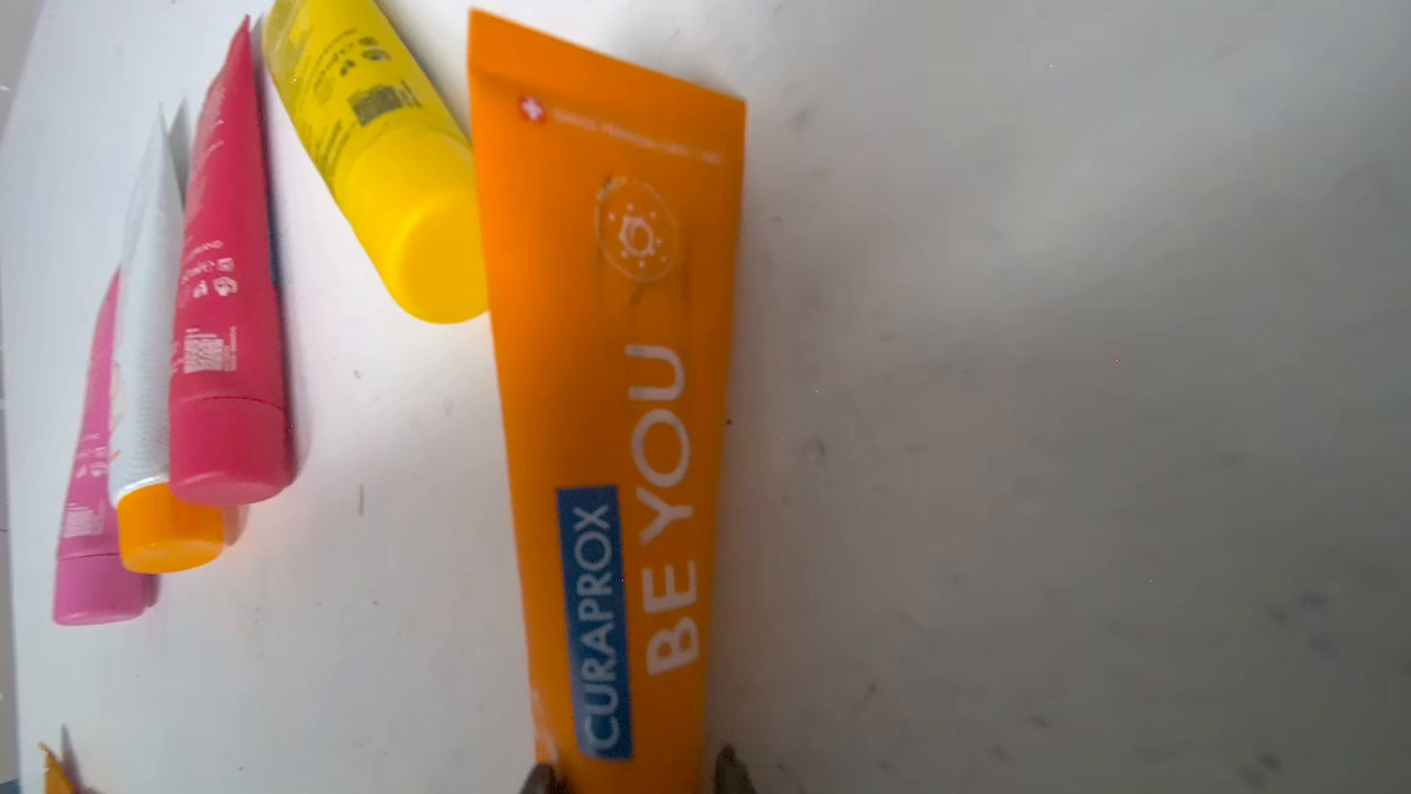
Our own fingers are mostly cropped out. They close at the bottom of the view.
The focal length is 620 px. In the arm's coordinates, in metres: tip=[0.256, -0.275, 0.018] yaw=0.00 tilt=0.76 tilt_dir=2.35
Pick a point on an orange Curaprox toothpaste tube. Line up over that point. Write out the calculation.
Orange Curaprox toothpaste tube: at (611, 471)
Spot straight below the gripper: (630, 787)
Gap right in the image ≈ 0.007 m (measured in the arm's xy plane; from this camera angle, the point appears left of the landing spot)
Gap up in the image ≈ 0.045 m
Image right, in the arm's axes = (cos(yaw), sin(yaw)) = (cos(0.00), sin(0.00)) = (1.000, 0.000)
Image up, in the arm's axes = (-sin(yaw), cos(yaw)) = (0.000, 1.000)
Move = gap right × image right + gap up × image up = 0.007 × (1.000, 0.000) + 0.045 × (0.000, 1.000) = (0.007, 0.045) m
Goal = tip + move = (0.256, -0.275) + (0.007, 0.045) = (0.263, -0.230) m
Distance to move = √(0.007² + 0.045²) = 0.046 m
Lined up already (within 0.02 m)? 0.046 ≥ 0.02, so no
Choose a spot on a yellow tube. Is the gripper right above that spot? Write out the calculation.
Yellow tube: at (372, 115)
Spot straight below the gripper: (630, 787)
Gap right in the image ≈ -0.054 m
Gap up in the image ≈ 0.111 m
Image right, in the arm's axes = (cos(yaw), sin(yaw)) = (cos(0.00), sin(0.00)) = (1.000, 0.000)
Image up, in the arm's axes = (-sin(yaw), cos(yaw)) = (0.000, 1.000)
Move = gap right × image right + gap up × image up = -0.054 × (1.000, 0.000) + 0.111 × (0.000, 1.000) = (-0.054, 0.111) m
Goal = tip + move = (0.256, -0.275) + (-0.054, 0.111) = (0.202, -0.164) m
Distance to move = √((-0.054)² + 0.111²) = 0.123 m
Lined up (within 0.02 m)? 0.123 ≥ 0.02, so no
